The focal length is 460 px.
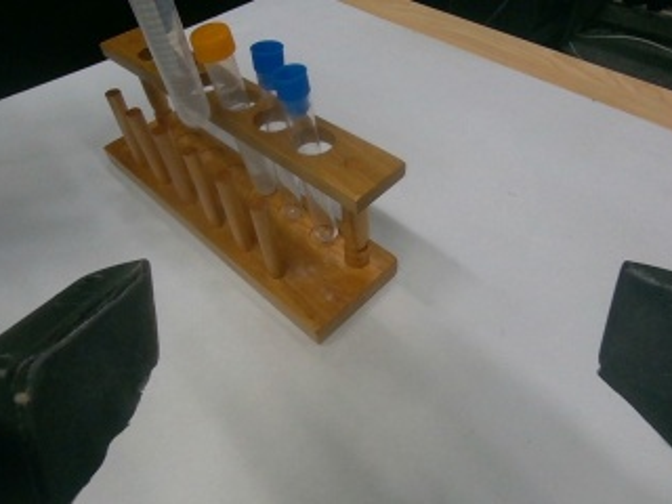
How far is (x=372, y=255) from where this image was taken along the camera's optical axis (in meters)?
0.27

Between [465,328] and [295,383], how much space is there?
0.10 m

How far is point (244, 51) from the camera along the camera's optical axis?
47.4 centimetres

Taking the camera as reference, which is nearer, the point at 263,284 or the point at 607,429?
the point at 607,429

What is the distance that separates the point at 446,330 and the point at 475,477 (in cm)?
7.6

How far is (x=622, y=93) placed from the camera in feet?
1.41

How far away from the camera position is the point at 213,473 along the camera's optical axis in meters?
0.21

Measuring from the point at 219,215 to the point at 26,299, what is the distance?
13.0 cm

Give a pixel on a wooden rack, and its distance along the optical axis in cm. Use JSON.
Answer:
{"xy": [351, 171], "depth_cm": 21.3}

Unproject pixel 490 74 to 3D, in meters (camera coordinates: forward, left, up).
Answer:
(0.421, -0.142, 0.164)

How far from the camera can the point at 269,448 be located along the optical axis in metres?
0.22

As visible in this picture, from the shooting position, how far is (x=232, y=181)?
0.779ft

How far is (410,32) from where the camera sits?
482mm

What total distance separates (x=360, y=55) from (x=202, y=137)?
0.639 feet

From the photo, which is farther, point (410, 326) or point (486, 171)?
point (486, 171)

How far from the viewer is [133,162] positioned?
0.34 meters

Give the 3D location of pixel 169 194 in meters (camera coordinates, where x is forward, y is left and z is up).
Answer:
(0.316, 0.116, 0.040)

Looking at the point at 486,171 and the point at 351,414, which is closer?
the point at 351,414
